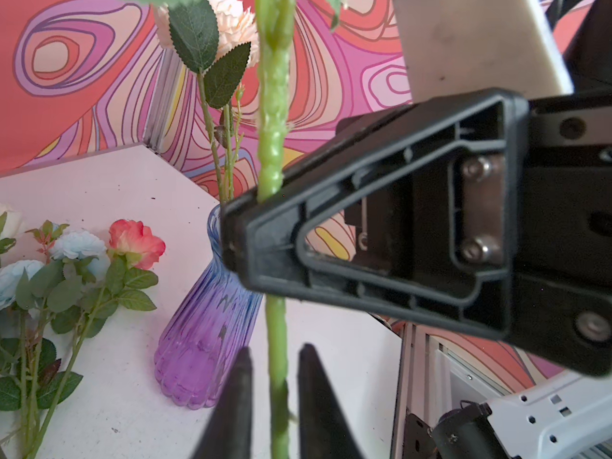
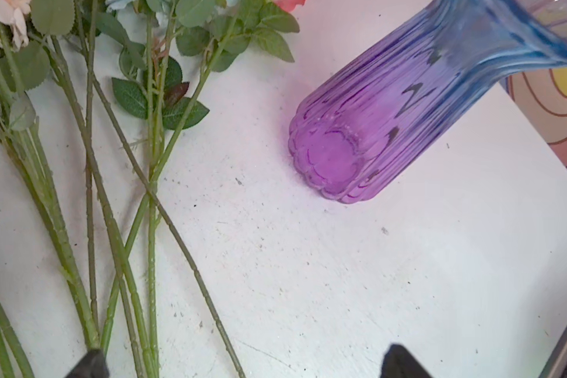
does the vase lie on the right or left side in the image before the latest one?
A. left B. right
A
